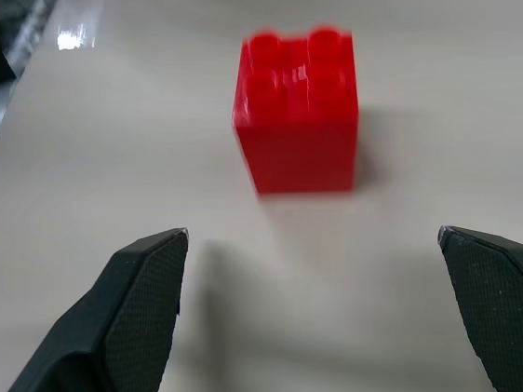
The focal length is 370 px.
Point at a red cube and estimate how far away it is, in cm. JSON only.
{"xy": [296, 110], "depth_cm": 8.8}
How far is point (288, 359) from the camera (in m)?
0.091
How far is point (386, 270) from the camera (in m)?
0.098
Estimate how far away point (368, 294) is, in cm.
9.5
